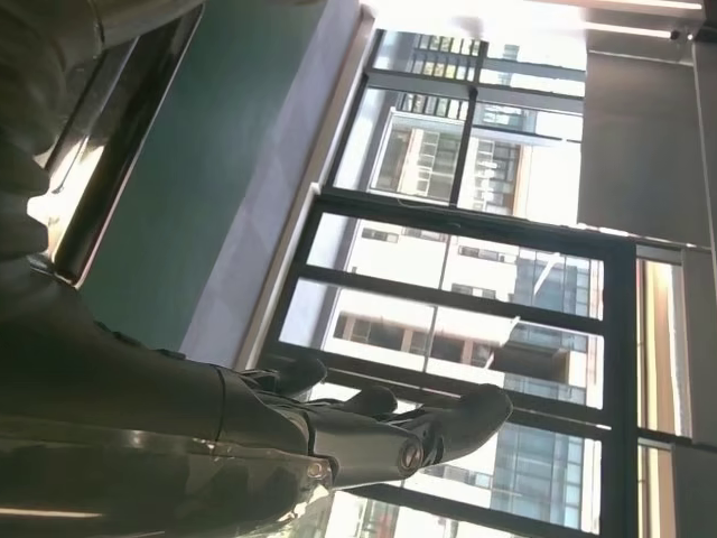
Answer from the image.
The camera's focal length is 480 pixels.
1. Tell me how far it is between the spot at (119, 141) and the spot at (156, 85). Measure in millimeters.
about 67 mm
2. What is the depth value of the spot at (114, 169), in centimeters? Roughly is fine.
about 38 cm
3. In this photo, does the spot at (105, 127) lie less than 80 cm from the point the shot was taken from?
yes
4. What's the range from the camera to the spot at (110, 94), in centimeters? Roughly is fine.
about 37 cm
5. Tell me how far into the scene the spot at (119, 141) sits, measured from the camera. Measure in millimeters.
about 378 mm
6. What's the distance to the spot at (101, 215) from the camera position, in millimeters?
about 366 mm
